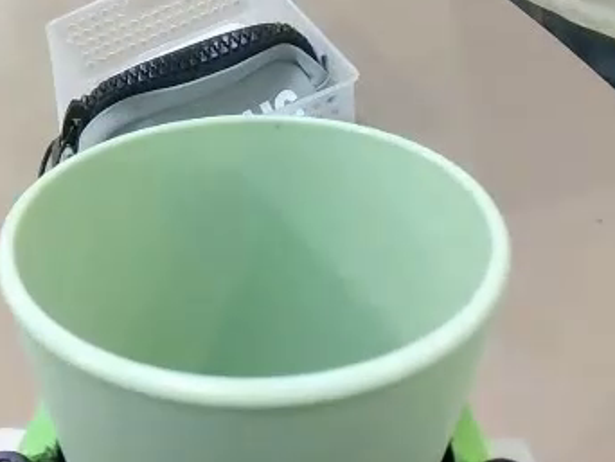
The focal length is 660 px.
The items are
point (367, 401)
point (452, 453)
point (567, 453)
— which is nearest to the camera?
point (367, 401)

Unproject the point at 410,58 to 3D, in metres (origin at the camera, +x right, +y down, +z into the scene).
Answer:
(0.088, -0.141, 0.527)

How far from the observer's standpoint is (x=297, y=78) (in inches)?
15.98

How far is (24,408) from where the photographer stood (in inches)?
13.96

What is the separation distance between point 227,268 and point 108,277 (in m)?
0.026

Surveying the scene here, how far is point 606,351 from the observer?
0.318 m

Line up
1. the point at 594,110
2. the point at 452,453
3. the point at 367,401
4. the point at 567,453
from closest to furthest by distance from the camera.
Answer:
the point at 367,401
the point at 452,453
the point at 567,453
the point at 594,110

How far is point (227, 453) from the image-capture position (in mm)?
71

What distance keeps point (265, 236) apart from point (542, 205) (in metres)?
0.303

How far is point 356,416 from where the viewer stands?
7.0 centimetres

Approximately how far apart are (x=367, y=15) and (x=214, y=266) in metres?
0.509

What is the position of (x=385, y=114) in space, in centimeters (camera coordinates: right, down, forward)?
(6.1, -8.8, 49.2)

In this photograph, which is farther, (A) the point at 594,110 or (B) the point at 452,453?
(A) the point at 594,110

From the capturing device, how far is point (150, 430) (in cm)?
7.1

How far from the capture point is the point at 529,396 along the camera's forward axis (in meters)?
0.320

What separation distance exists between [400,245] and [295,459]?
53mm

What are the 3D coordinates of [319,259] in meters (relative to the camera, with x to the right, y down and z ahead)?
(0.002, 0.006, 0.129)

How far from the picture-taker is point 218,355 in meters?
0.142

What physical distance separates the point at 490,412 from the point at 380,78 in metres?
0.297

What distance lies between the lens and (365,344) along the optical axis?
0.435 feet

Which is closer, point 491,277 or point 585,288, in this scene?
point 491,277

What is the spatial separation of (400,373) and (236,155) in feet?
0.208
